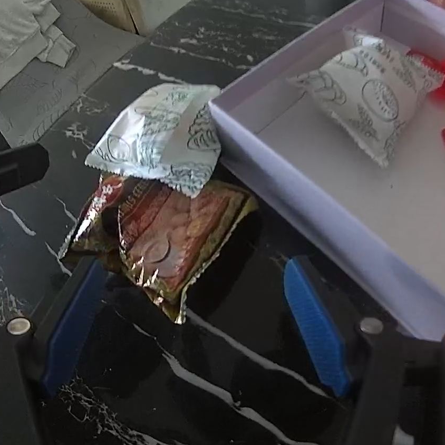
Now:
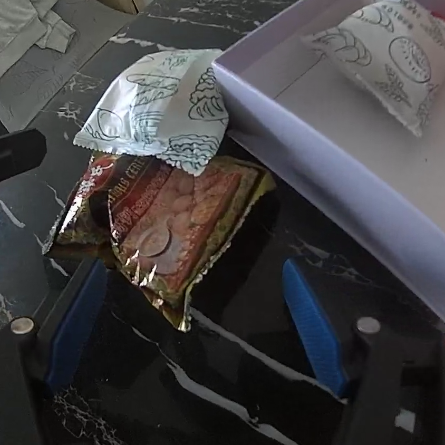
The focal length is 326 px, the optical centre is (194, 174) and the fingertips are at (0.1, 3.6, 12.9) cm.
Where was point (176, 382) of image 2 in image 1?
[171, 371]
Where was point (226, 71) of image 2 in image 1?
[220, 110]
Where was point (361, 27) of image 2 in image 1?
[339, 71]
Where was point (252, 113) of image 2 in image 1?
[240, 146]
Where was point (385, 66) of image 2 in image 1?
[357, 105]
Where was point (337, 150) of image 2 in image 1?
[309, 184]
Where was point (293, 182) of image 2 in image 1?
[274, 204]
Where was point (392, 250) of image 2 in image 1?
[357, 266]
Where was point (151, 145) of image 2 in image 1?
[155, 170]
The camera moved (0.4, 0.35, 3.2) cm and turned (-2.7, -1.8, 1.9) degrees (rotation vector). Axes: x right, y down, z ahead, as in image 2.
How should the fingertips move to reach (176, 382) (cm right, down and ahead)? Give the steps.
In image 1: (171, 371)
Lens distortion: large, but it mostly cancels out here
With the camera's turn undone = (171, 371) rotated by (2.7, 1.8, -1.9) degrees = (188, 351)
Shift in y = 351 − 382 = -31 px
Pixels from centre = 351 − 174 = 177 px
Depth = (focal length × move down − pixels from centre × move ahead) ÷ shift = (326 × 0.35 − 177 × 3.2) ÷ (-31) = (114.1 − 566.4) ÷ (-31) = -452.3 ÷ (-31) = 14.6 cm
Right of the camera ≈ -0.9 cm
Down from the camera ≈ 11.0 cm
From the fingertips = (right, down, depth) − fingertips = (-0.9, 11.0, 14.6) − (0.1, 3.6, 12.9) = (-1.0, 7.4, 1.7) cm
Would the fingertips close on that exact spot? no
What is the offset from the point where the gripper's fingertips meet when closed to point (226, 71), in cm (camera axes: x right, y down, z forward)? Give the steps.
In image 1: (220, 110)
Lens distortion: too large to triangulate
Estimated depth ≈ 14.8 cm
Right of the camera = (x − centre x) × depth ÷ focal length = (226 − 194) × 14.8 ÷ 326 = 1.5 cm
Down from the camera = (y − centre y) × depth ÷ focal length = (71 − 174) × 14.8 ÷ 326 = -4.7 cm
From the fingertips = (right, down, depth) − fingertips = (1.5, -4.7, 14.8) − (0.1, 3.6, 12.9) = (1.4, -8.3, 1.9) cm
Would the fingertips close on that exact spot? no
